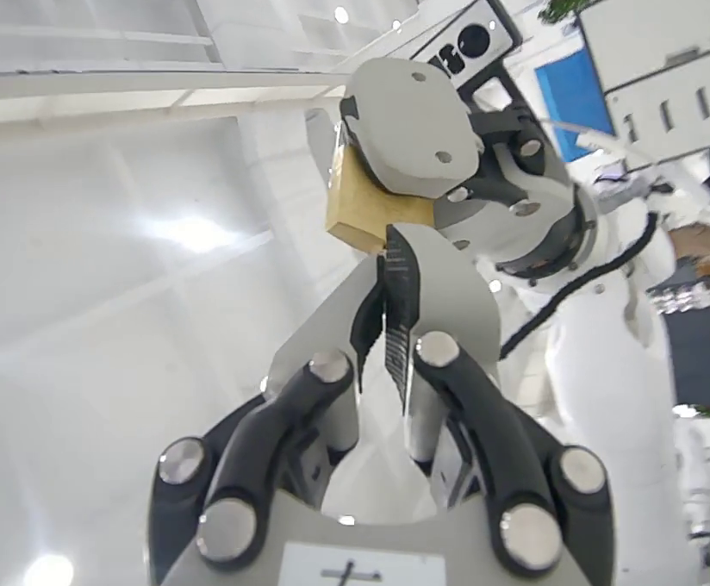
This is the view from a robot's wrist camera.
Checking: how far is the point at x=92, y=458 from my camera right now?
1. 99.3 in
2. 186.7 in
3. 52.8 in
1
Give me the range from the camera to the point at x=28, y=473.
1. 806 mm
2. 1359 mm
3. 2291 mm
3
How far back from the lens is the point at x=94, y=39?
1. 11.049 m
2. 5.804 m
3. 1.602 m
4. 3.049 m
4
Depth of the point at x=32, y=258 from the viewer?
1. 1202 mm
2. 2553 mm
2
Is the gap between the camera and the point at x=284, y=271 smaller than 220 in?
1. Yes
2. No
1
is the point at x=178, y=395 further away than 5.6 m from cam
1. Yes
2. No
2
